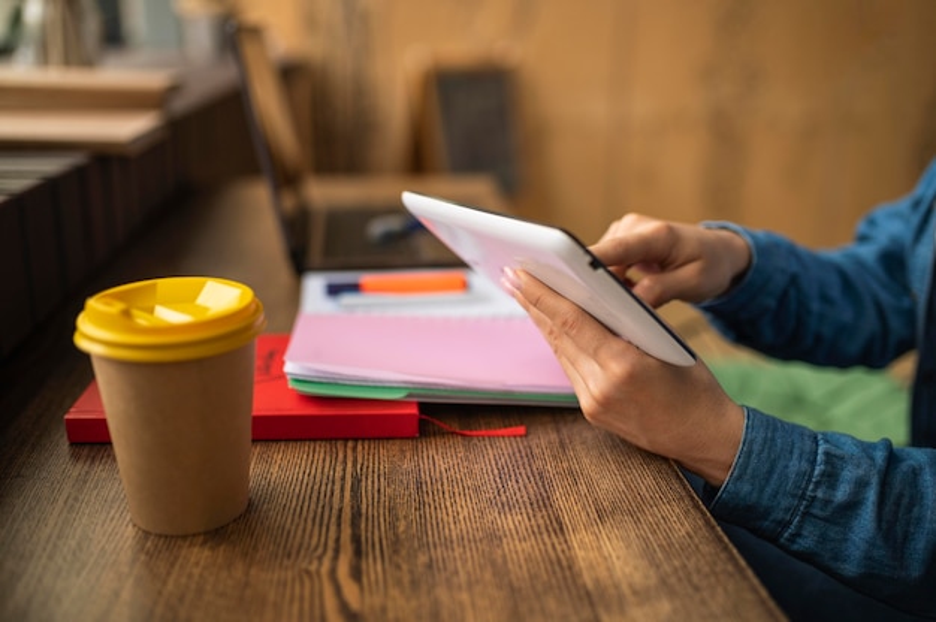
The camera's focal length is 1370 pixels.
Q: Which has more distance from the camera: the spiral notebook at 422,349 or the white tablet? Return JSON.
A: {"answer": "spiral notebook"}
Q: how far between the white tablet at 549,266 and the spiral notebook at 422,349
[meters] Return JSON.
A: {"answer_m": 0.178}
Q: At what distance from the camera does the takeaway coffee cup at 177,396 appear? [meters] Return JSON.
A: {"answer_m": 0.636}
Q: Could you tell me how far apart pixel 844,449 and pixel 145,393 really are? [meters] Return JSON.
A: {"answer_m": 0.375}
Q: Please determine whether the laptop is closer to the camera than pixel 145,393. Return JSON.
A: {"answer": false}
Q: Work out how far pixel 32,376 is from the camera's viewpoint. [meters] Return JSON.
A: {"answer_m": 0.836}
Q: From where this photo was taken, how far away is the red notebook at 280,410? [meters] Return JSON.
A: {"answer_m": 0.758}
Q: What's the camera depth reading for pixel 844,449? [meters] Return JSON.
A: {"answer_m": 0.749}
